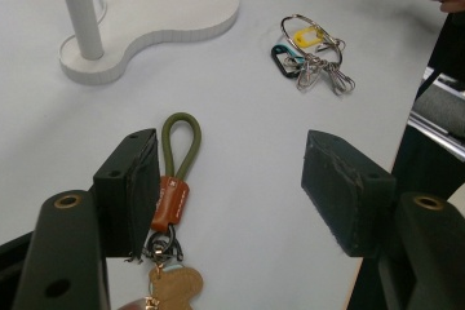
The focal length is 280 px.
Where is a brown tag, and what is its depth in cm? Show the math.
Location: (177, 283)
Endpoints: (151, 288), (202, 288)
Size in pixels = 202 - 151 = 51 px
Physical size ≈ 3.3 cm
Depth = focal length × physical size / size in pixels = 280 × 3.3 / 51 = 18.1 cm
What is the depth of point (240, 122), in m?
0.266
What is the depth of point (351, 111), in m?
0.301
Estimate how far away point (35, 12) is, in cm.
28.9
